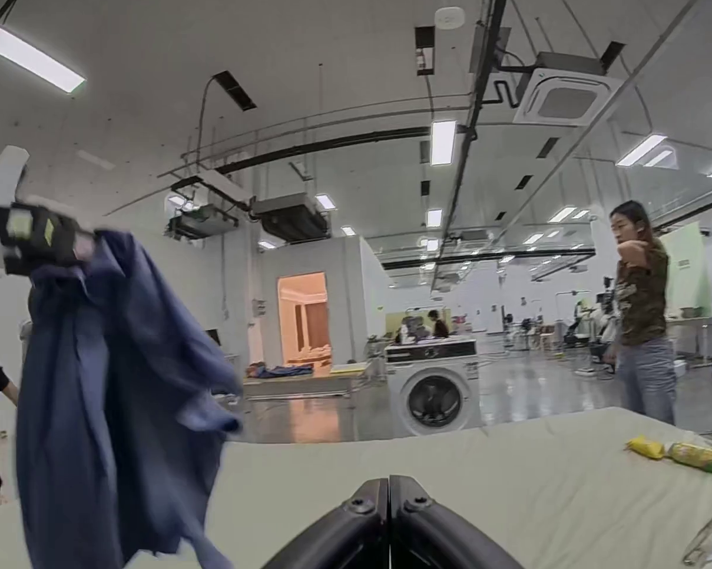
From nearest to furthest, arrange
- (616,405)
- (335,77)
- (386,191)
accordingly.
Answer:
(616,405) < (335,77) < (386,191)

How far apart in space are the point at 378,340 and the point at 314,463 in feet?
19.921

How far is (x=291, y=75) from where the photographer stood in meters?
5.103

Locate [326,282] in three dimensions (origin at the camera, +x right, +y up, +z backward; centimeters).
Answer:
(-64.5, 4.6, -734.3)

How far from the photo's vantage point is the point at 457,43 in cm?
443.6

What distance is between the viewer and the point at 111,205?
26.266 ft

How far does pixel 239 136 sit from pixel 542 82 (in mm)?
5923

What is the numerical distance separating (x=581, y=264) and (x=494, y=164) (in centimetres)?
362.2

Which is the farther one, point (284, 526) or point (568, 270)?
point (568, 270)

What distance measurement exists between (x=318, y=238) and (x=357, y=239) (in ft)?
2.891

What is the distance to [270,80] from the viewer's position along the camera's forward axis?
5.143 m

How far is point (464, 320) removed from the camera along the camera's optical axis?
316.90 inches

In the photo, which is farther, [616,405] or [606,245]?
[606,245]

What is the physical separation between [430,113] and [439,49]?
68.87 inches

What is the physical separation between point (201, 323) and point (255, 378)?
499.6cm

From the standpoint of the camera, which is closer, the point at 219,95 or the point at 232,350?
the point at 219,95

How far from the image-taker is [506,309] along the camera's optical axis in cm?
789.9

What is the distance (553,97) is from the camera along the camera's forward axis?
291.3cm

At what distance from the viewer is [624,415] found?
85.7cm

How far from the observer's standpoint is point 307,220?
21.515 ft

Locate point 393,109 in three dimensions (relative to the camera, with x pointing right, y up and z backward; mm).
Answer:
(650, 3541, -6182)

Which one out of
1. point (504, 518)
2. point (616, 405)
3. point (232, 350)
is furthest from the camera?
point (232, 350)

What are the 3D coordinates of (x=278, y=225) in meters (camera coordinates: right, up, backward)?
(-1.534, 1.197, -6.551)
